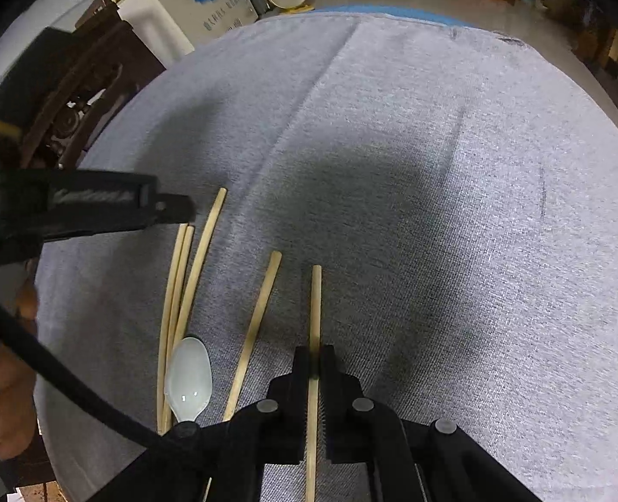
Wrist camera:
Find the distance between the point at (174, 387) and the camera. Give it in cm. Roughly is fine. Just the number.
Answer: 12
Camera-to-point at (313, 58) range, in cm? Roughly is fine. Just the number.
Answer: 20
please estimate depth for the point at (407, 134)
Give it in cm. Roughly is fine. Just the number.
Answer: 15
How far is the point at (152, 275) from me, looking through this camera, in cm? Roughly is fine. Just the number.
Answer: 17
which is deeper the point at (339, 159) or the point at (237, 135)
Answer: point at (237, 135)
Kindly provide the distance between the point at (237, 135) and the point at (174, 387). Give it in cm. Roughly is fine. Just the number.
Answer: 18
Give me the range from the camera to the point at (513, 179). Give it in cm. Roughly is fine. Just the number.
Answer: 12
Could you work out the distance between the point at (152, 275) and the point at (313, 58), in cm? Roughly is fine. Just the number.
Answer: 23
